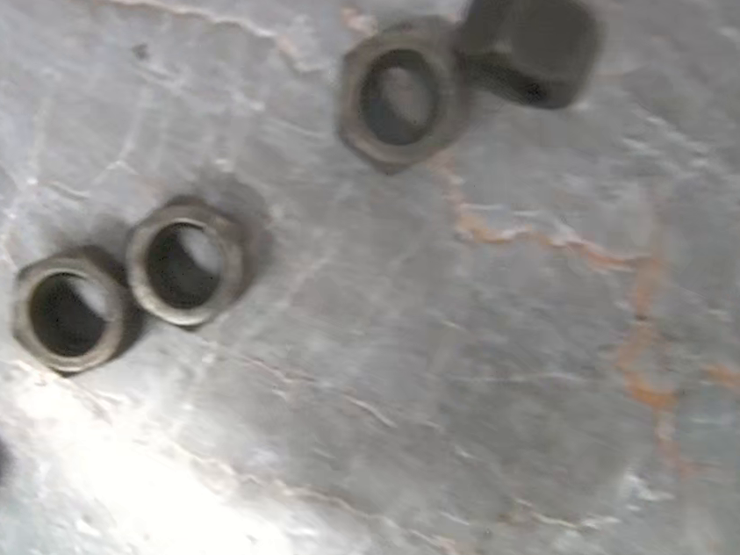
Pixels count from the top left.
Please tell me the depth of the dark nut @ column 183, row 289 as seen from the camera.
Approx. 117 mm
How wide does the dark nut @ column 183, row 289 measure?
Approx. 22 mm
